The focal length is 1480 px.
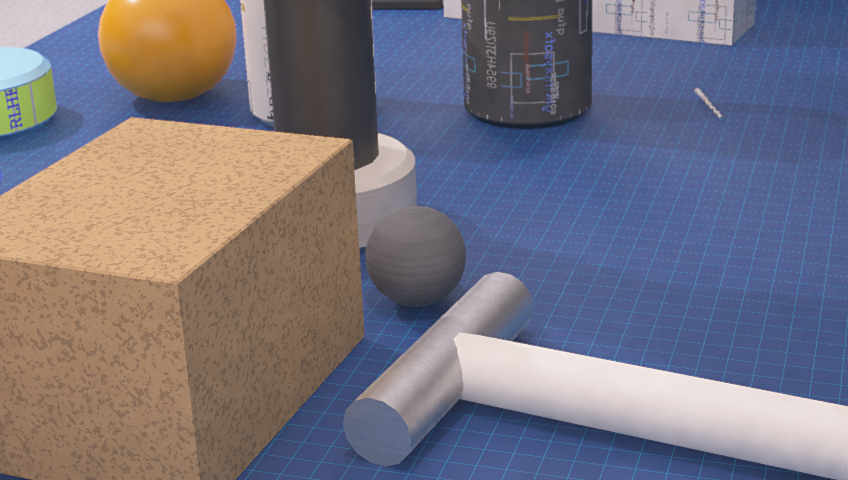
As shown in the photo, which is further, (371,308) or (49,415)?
(371,308)

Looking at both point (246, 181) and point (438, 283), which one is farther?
point (438, 283)

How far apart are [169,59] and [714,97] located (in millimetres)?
319

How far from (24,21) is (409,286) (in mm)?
3334

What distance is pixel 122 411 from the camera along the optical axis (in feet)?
1.610

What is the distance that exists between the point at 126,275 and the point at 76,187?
0.273ft

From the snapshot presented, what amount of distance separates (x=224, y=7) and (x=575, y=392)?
17.46 inches

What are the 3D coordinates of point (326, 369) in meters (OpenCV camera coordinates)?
(-0.038, 0.050, 0.577)

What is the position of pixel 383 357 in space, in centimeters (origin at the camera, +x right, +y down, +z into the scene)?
(-1.6, 4.7, 59.4)

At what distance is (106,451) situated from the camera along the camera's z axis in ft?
1.643

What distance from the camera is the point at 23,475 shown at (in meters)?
0.520

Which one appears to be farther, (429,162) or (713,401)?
(429,162)

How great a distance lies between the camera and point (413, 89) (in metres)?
0.907

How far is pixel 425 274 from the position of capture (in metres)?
0.610

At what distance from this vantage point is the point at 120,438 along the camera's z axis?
0.496 metres

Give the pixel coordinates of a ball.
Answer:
[415, 256]

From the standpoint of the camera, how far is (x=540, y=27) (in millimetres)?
806

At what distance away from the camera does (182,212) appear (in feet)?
1.682
